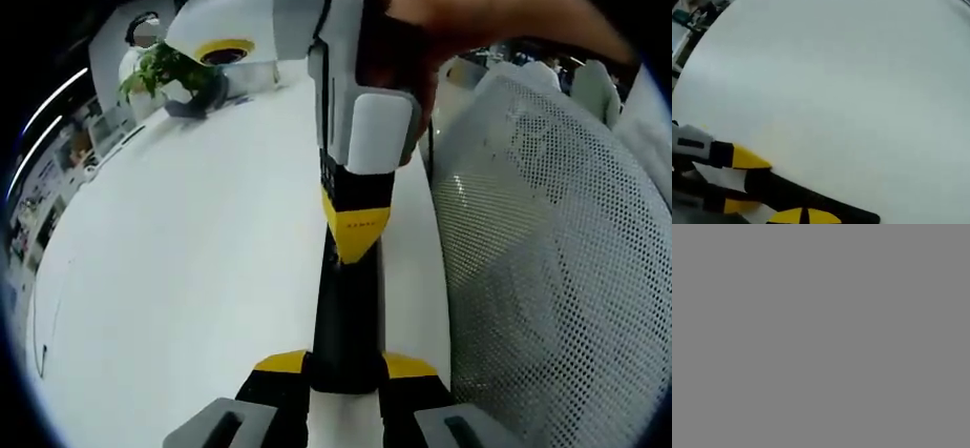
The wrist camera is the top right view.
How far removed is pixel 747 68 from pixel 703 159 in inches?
6.90

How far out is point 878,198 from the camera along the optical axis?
0.362ft

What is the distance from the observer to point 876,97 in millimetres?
143

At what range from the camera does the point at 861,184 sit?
0.12 meters

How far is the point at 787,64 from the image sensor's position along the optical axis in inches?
7.47

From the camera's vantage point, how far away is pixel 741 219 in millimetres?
127

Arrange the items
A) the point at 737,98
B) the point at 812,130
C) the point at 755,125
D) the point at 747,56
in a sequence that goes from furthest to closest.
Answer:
1. the point at 747,56
2. the point at 737,98
3. the point at 755,125
4. the point at 812,130

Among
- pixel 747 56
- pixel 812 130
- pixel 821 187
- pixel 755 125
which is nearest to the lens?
pixel 821 187

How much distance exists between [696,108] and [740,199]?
27.2 centimetres

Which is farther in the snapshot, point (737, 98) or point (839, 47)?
point (737, 98)

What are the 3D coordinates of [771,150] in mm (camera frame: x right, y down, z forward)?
(-58, 44, 153)

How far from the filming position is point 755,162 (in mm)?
125

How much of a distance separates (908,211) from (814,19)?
30.0cm

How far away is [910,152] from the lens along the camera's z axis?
4.59 inches

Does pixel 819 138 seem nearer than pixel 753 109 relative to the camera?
Yes

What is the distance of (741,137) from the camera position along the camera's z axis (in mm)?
171

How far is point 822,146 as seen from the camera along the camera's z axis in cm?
14.1

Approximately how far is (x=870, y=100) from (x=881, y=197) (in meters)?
0.10

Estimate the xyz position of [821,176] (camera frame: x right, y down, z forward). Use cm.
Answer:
(0.2, 6.3, 13.1)

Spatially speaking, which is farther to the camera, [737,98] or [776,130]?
[737,98]

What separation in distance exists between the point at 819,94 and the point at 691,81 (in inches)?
17.13

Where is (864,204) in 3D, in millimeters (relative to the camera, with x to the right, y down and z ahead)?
(45, 86, 111)

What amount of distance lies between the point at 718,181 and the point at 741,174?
0.193ft
